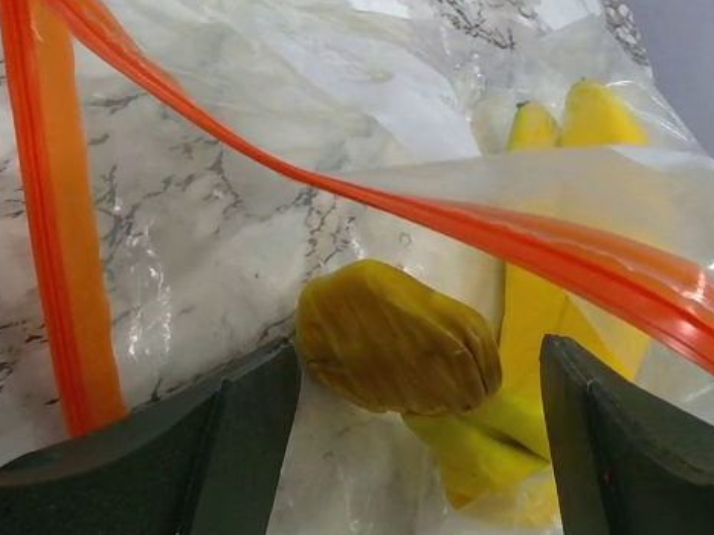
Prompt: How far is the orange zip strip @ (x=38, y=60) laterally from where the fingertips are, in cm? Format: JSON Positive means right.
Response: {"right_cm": -7.9}

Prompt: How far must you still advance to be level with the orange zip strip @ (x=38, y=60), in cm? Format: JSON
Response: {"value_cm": 3.5}

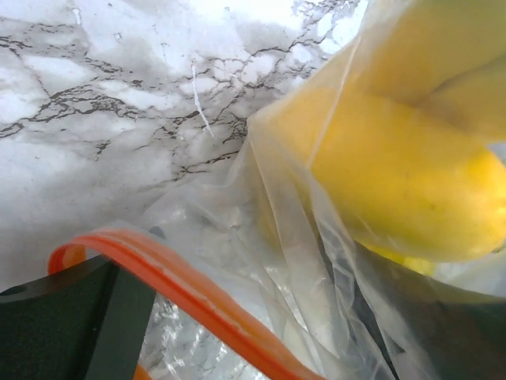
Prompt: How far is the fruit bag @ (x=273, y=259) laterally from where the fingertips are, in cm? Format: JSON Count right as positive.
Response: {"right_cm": 1.7}

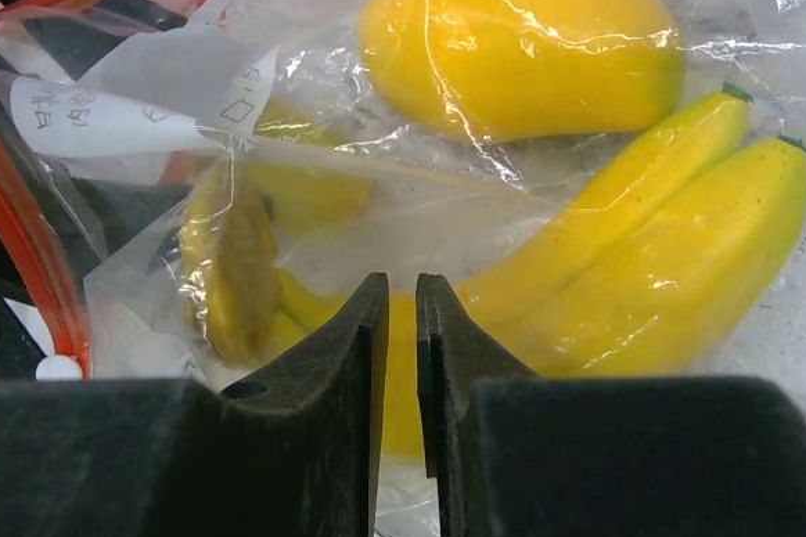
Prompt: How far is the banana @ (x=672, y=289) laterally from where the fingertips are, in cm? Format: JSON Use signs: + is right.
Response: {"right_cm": 7.2}

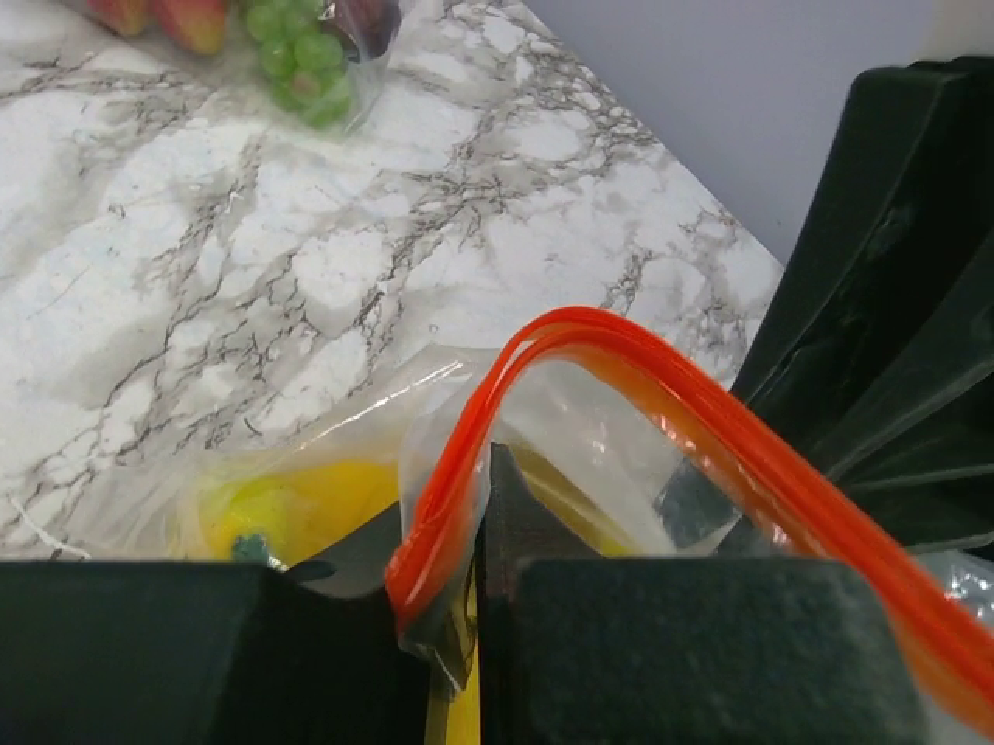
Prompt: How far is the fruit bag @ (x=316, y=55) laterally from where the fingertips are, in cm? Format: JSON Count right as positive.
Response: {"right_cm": -9.8}

